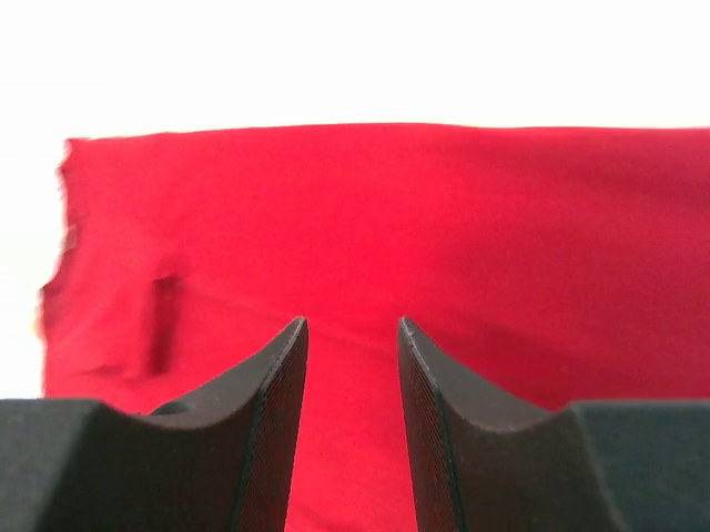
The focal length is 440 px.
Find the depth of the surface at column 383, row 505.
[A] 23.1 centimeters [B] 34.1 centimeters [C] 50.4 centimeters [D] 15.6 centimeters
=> A
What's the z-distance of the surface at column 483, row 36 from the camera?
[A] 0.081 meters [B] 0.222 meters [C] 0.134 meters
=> B
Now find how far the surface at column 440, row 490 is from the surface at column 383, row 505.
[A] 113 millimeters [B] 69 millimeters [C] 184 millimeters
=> C
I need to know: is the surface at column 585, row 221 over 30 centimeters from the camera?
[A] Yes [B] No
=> B
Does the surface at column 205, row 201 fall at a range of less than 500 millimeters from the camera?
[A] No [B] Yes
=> B
